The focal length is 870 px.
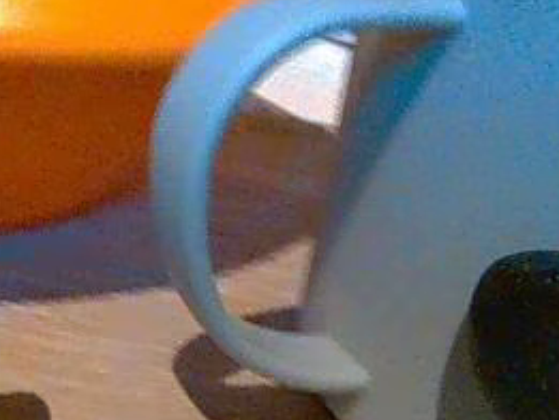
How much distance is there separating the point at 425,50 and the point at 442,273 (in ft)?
0.09

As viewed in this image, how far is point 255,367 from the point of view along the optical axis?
4.47 inches

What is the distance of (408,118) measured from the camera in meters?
0.11

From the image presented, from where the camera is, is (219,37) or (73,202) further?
(73,202)

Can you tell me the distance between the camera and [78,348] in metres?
0.14

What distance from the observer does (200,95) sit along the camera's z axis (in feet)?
0.31

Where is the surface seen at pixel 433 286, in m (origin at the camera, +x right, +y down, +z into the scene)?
(0.020, 0.010, 0.114)

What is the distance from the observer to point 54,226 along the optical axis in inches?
7.11

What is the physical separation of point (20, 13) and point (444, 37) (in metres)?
0.18

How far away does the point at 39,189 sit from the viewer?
0.16 meters

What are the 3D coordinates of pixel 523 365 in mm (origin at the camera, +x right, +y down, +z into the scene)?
(27, 17, 98)

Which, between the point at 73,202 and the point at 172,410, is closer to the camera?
the point at 172,410

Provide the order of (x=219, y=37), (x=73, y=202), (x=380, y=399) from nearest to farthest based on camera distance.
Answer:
(x=219, y=37) < (x=380, y=399) < (x=73, y=202)

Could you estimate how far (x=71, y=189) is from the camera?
163 millimetres

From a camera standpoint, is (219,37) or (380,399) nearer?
(219,37)

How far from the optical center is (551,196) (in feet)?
0.34

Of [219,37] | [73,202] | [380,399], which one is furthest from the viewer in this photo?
[73,202]

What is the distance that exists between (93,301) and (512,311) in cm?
8.4

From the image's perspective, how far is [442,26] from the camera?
4.06 inches

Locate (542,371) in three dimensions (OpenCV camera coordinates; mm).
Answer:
(27, 17, 94)

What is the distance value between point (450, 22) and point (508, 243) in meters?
0.03

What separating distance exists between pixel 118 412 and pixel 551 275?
6.9 cm

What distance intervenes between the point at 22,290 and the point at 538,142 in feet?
0.32
